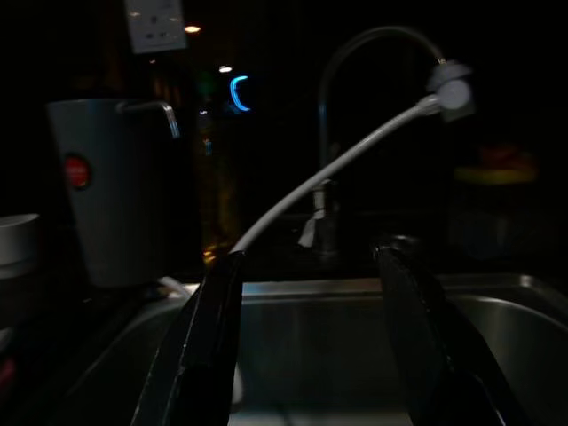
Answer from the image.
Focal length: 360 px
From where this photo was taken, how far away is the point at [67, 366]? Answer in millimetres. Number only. 349
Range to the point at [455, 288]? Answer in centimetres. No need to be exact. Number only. 48
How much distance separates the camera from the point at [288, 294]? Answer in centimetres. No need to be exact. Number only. 49
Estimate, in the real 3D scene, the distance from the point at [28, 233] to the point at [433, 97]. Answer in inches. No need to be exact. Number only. 23
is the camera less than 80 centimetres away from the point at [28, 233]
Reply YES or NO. YES.
